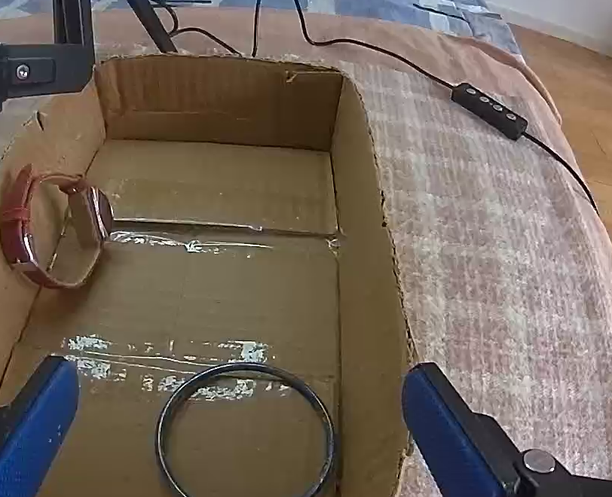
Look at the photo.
closest to lens, the surface at <341, 404> or the surface at <298, 209>: the surface at <341, 404>
closest to lens, the surface at <71, 384> or the cardboard box near <365, 193>: the surface at <71, 384>
closest to lens, the surface at <506, 160> or the surface at <592, 138>: the surface at <506, 160>
closest to lens, the surface at <255, 242> or the surface at <322, 7>: the surface at <255, 242>
